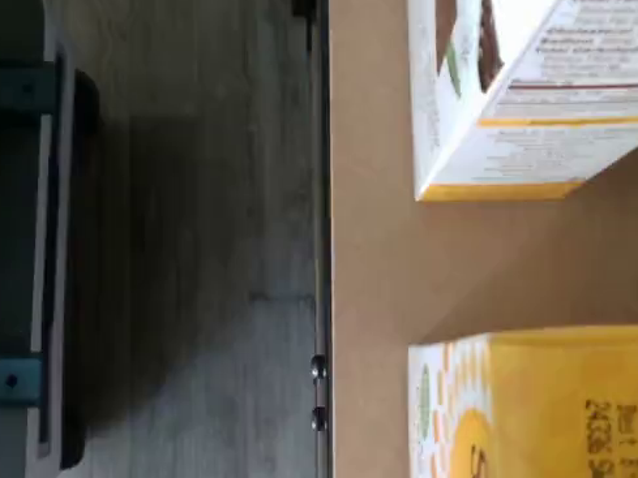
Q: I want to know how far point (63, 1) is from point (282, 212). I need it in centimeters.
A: Roughly 40.3 cm
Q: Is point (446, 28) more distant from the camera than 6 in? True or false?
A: True
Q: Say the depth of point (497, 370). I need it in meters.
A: Roughly 0.132 m
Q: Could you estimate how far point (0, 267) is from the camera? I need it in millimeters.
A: Roughly 671 mm
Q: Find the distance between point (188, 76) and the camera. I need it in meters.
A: Roughly 1.049 m
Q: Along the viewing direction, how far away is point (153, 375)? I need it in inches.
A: Roughly 38.8 in
